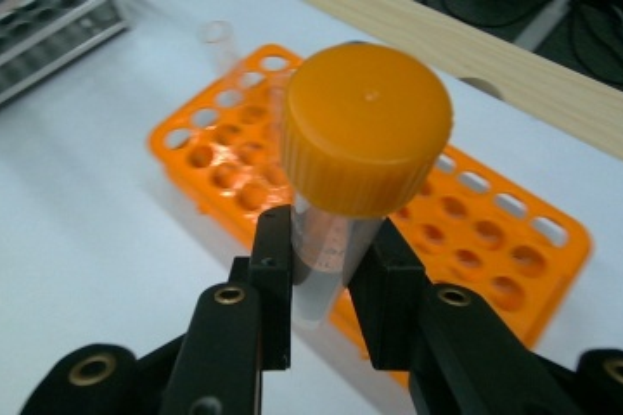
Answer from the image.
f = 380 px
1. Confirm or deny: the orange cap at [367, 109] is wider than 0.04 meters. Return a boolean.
False
